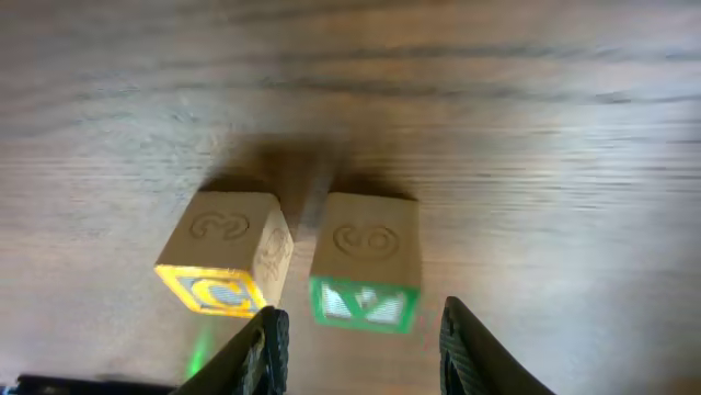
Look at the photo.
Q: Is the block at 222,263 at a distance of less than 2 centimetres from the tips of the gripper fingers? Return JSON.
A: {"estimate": false}
